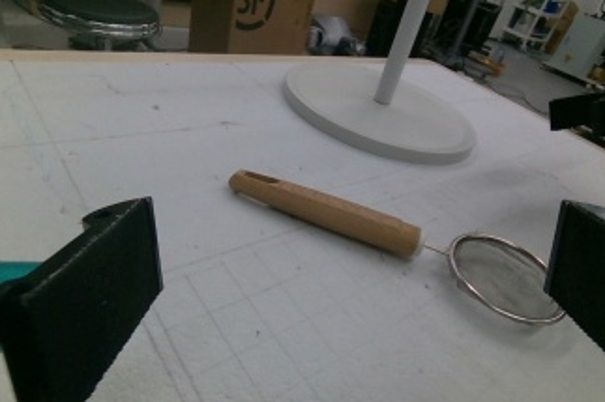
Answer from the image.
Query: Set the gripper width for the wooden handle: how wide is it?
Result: Around 1.8 cm across.
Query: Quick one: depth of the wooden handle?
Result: Somewhere near 24.4 cm.
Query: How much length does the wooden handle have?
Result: I make the wooden handle about 12.1 cm.
